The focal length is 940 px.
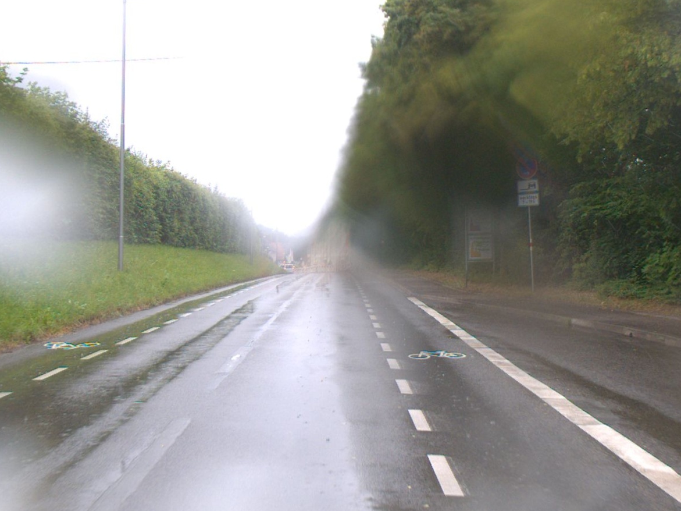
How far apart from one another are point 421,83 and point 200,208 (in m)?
27.0

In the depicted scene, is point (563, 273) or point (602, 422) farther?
point (563, 273)

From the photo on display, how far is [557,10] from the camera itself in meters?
14.0

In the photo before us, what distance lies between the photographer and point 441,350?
1356 cm

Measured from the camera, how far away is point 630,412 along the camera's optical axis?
8.66 m

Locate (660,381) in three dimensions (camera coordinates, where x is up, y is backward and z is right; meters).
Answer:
(-1.33, -10.45, 3.56)

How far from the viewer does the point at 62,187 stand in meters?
25.5

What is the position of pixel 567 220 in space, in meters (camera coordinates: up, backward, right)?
(0.88, -24.85, 6.02)

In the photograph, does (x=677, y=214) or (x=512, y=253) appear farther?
(x=512, y=253)

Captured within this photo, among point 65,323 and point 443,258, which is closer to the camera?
point 65,323

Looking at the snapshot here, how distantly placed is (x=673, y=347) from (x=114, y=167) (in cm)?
2240

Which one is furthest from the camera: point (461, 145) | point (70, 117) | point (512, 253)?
point (461, 145)

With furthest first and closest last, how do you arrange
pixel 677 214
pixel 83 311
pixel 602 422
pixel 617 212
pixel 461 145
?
pixel 461 145, pixel 617 212, pixel 677 214, pixel 83 311, pixel 602 422

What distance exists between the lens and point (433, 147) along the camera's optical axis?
29297 mm

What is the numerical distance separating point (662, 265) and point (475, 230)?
9100mm

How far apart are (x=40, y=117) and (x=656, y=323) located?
1486 centimetres

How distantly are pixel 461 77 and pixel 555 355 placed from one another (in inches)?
517

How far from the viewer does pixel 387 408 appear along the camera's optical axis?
8.55m

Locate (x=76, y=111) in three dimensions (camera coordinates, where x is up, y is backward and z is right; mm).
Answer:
(3879, -26496, -7462)

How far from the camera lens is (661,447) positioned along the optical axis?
7.10 metres

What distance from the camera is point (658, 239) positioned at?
70.2 ft

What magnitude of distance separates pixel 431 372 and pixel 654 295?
11.2 m

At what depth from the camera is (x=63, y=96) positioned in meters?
25.9
